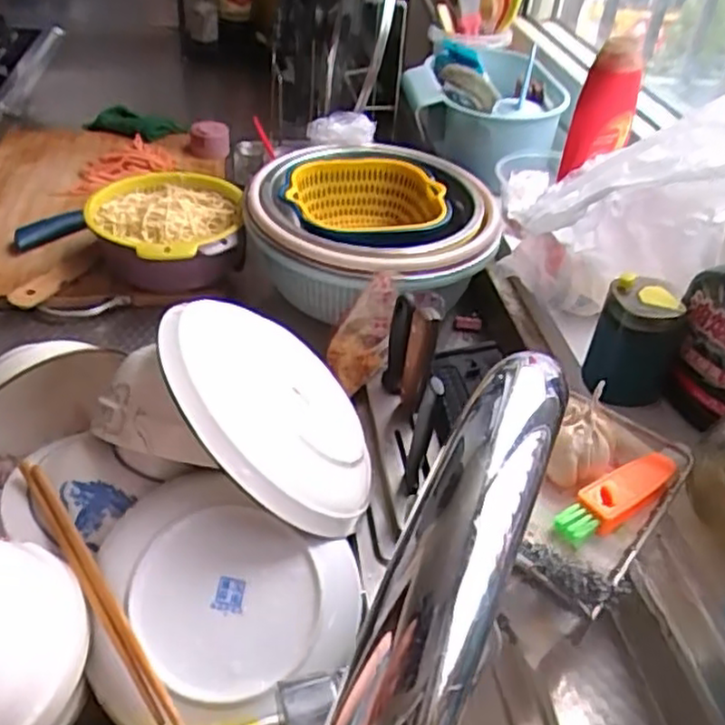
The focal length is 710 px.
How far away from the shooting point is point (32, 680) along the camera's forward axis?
37.6 centimetres

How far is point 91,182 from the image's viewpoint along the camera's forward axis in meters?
0.889

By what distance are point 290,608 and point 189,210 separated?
0.444 meters

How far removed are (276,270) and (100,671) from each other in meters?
0.368

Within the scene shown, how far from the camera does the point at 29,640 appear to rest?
1.271ft

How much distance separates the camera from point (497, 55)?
3.473 feet

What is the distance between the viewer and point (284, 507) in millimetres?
439

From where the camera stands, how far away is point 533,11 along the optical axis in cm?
107.7

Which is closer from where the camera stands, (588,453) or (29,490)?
(588,453)

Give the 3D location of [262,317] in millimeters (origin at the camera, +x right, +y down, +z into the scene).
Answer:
(-76, -34, 542)

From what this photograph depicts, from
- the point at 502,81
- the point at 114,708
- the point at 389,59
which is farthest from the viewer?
the point at 502,81

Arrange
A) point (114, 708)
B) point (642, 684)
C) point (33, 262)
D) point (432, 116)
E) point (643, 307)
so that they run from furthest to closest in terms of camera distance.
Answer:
point (432, 116) → point (33, 262) → point (643, 307) → point (642, 684) → point (114, 708)

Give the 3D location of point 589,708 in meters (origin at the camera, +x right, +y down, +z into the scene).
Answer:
(0.208, 0.317, 0.654)

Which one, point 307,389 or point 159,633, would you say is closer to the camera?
point 159,633

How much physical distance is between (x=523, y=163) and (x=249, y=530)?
0.551 metres

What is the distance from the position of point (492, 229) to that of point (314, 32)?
1.437ft

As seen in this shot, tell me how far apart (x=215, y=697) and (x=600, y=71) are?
0.559 meters

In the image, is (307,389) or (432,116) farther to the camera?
(432,116)

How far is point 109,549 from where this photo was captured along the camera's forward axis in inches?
18.12

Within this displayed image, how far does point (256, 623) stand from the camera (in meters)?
0.438

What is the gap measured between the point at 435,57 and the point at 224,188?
0.398 metres

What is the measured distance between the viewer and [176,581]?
0.442 metres

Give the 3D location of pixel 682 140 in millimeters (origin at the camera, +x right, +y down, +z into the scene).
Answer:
(233, -161, 519)
